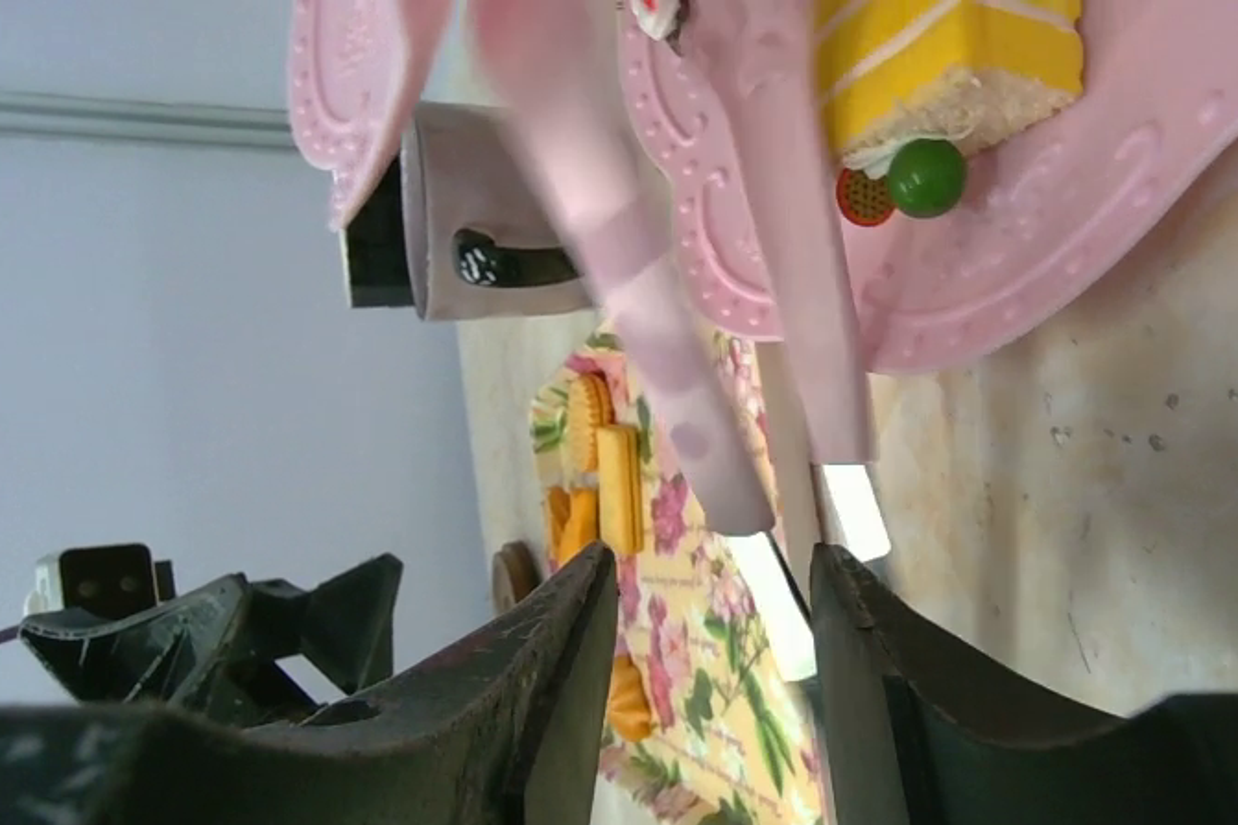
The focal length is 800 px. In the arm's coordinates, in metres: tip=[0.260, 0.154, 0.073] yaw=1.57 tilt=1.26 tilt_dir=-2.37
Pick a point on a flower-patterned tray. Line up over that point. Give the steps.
Flower-patterned tray: at (720, 774)
Going straight down, the gripper lands at: (975, 528)
Error right in the picture ~ -0.135 m
Error up in the picture ~ -0.125 m
Picture right, in the arm's axes = (cos(yaw), sin(yaw)) = (cos(1.57), sin(1.57)) = (0.001, 1.000)
Picture up, in the arm's axes = (-sin(yaw), cos(yaw)) = (-1.000, 0.001)
Move = error right * picture right + error up * picture up = -0.135 * (0.001, 1.000) + (-0.125) * (-1.000, 0.001) = (0.125, -0.135) m
New position = tip + move = (0.260, 0.154) + (0.125, -0.135) = (0.385, 0.019) m
Length of the move = sqrt(0.125**2 + (-0.135)**2) = 0.184 m
Already lined up (within 0.02 m)? 0.184 >= 0.02, so no
